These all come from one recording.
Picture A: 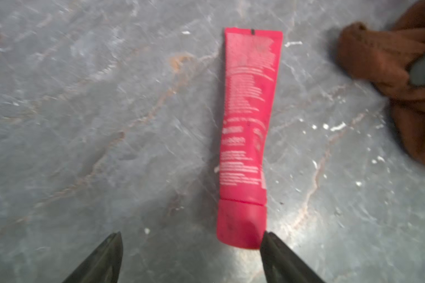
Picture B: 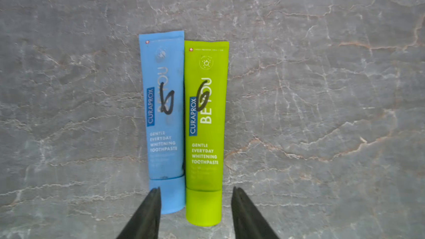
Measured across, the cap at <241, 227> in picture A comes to 3 centimetres.
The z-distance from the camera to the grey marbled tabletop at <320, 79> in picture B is 17 centimetres.
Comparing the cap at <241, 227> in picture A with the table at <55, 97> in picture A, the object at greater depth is the table.
